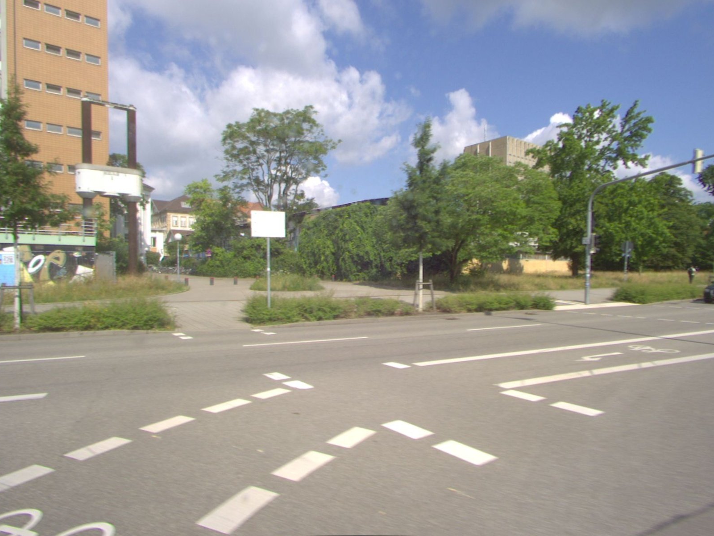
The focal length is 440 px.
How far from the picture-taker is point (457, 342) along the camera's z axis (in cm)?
988

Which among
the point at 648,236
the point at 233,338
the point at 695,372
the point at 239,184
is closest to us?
the point at 695,372

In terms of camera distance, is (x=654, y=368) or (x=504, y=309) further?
(x=504, y=309)

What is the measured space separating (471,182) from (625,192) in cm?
1570

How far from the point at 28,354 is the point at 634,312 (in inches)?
765

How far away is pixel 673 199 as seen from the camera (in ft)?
151

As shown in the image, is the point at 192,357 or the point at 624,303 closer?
the point at 192,357

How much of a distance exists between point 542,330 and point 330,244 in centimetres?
2591

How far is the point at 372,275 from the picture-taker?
1303 inches

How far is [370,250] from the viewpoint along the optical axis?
3324cm

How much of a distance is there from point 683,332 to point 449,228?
24.8 feet

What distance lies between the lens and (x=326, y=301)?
14.1m

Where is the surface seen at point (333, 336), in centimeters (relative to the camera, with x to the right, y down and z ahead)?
(-61, 165, 1105)

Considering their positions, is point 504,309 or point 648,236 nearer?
point 504,309

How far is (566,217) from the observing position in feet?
116

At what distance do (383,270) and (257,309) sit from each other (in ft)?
73.0

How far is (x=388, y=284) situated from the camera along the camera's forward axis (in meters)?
30.2

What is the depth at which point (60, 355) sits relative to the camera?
841 cm

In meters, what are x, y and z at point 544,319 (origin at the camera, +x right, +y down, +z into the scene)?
(6.45, 1.69, 15.03)

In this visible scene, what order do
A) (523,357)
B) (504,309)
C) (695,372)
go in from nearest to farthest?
1. (695,372)
2. (523,357)
3. (504,309)

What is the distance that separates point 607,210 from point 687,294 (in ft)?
34.2

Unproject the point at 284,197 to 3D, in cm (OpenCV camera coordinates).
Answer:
(-773, -721, 4686)

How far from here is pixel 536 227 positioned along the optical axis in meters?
22.7
